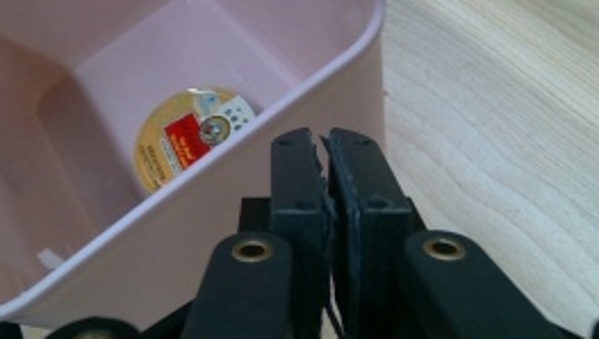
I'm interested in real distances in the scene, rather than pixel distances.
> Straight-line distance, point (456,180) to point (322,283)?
18.6 cm
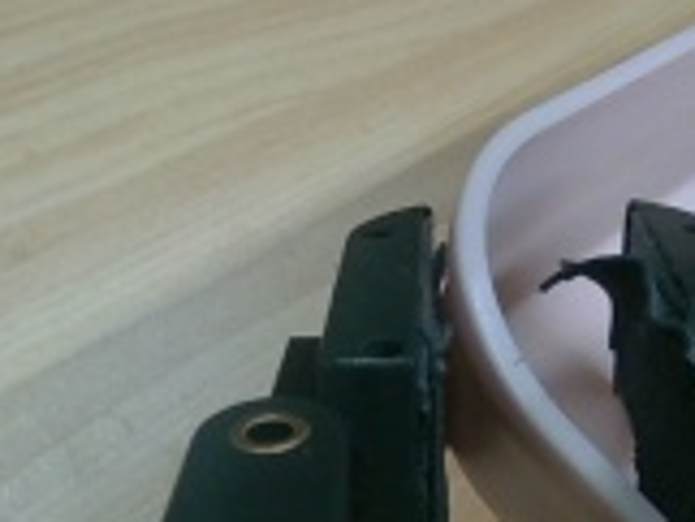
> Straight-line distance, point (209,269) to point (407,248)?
11.6 cm
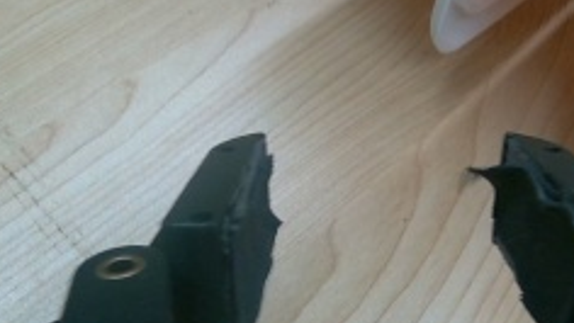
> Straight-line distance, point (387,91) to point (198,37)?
8.4 cm
